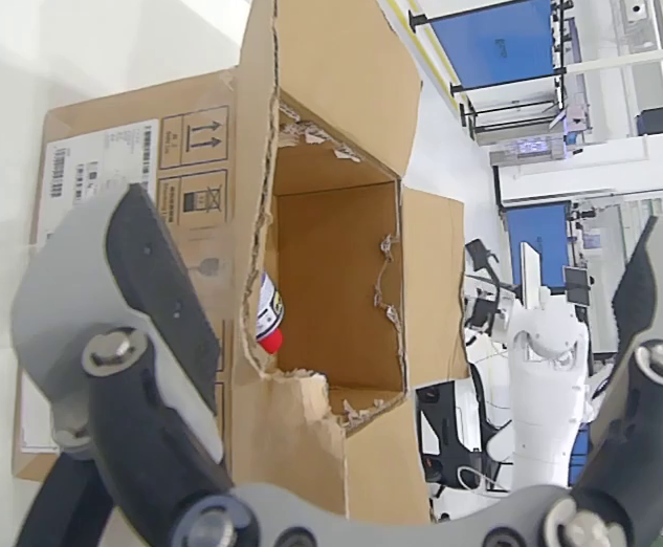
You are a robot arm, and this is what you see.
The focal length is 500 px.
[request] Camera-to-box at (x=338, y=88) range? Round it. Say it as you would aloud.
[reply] Thirty-nine centimetres
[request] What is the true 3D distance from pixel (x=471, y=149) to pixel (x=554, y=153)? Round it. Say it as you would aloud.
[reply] One hundred twenty-two centimetres
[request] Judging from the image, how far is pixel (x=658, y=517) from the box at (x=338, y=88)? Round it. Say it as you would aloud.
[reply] Thirty-eight centimetres
